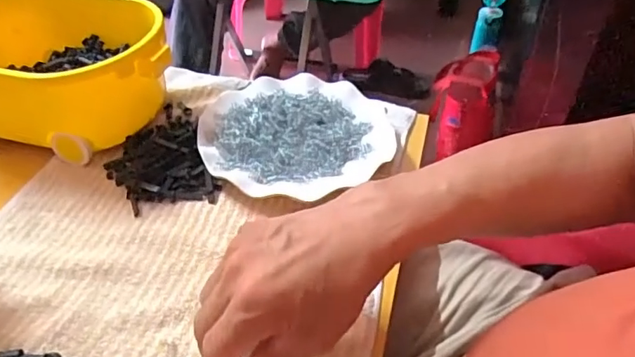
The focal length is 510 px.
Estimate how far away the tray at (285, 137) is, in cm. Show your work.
Opposite edges: (197, 141), (397, 143)
Actual size ≈ 19.7 cm
Size in the image = √((397 - 197)² + (143 - 141)²) = 200 px
Depth = focal length · actual size / size in the image = 510 · 19.7 / 200 = 50.2 cm
